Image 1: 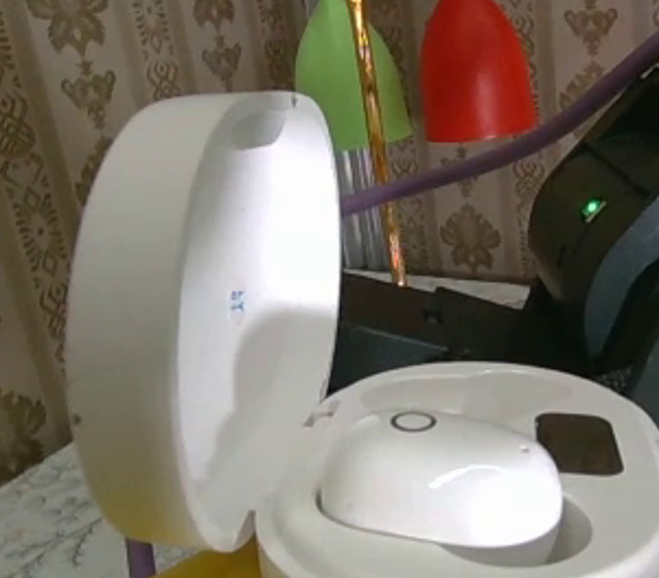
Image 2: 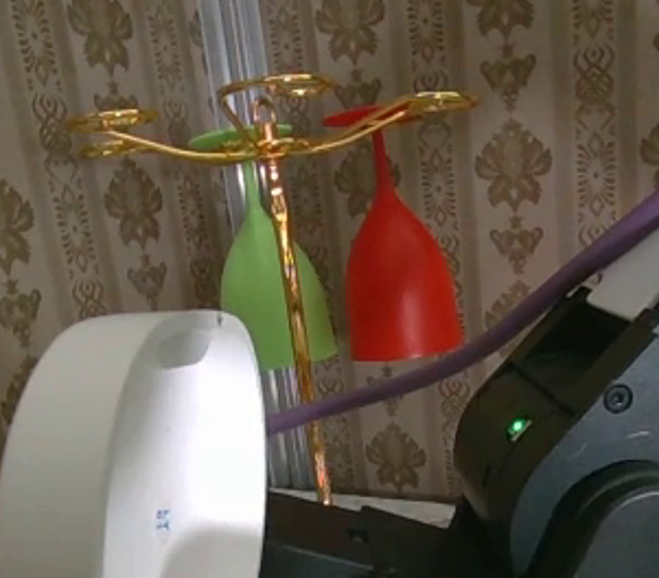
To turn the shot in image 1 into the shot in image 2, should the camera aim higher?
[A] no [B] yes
B
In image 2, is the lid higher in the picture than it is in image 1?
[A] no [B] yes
A
